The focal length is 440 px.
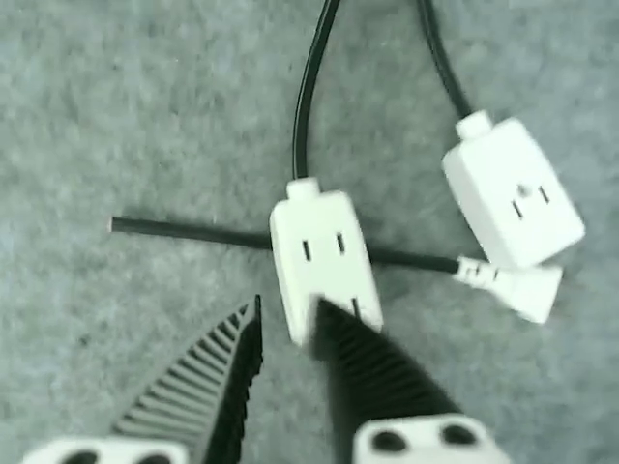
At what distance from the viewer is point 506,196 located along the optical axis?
0.154 meters

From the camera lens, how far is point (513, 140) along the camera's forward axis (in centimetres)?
15.6

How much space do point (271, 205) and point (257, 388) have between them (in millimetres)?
70

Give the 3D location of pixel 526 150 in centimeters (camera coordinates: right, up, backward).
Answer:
(7.8, 2.9, -15.6)

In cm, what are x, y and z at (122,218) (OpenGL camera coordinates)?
(-6.6, 0.5, -15.5)

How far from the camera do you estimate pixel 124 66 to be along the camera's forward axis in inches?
6.04

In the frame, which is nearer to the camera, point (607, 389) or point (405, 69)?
point (405, 69)

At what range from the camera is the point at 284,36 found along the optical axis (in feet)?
0.527

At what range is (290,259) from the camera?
0.459ft

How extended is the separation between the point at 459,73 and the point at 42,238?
166mm

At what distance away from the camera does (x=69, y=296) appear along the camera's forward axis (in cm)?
15.6

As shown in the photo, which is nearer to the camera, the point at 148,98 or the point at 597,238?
the point at 148,98

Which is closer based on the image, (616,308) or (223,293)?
(223,293)

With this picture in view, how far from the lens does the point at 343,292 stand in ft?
0.456

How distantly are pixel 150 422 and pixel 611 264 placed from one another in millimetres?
191

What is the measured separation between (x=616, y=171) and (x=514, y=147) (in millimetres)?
62

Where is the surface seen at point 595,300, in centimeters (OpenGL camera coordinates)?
(12.2, -2.9, -18.5)

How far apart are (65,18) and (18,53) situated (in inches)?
0.78

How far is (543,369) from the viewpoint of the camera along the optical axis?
0.184 m

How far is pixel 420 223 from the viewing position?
172mm
